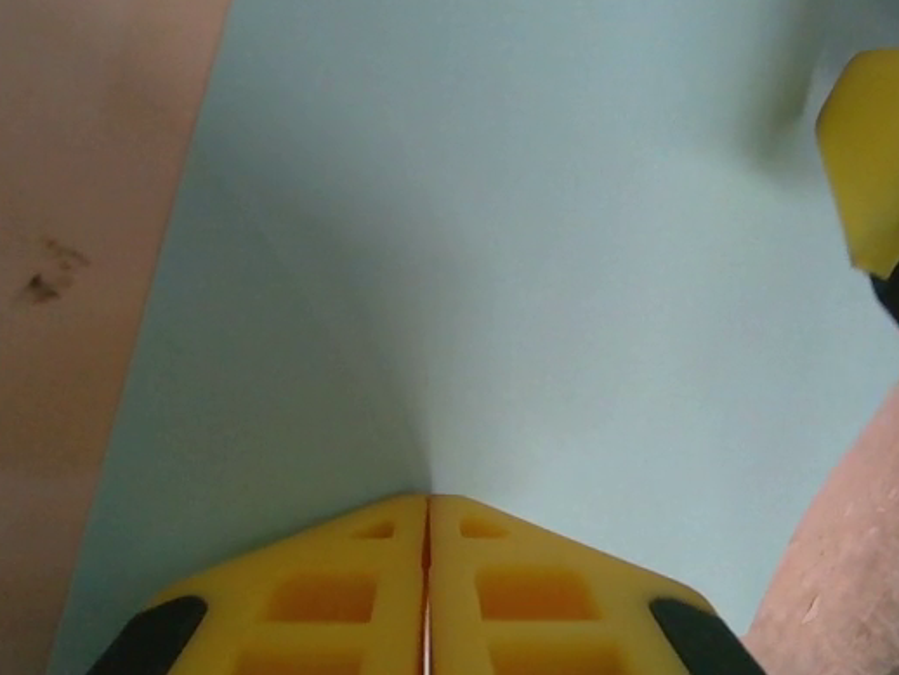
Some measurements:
Question: Calculate the gripper-frame translation, excluding approach, that aligns the gripper with the paper at (537, 203).
Answer: Right by 0.014 metres, then up by 0.041 metres.

Question: Forward gap along the gripper's axis between gripper tips and the paper at (537, 203)?
Answer: Approx. 0.015 metres.

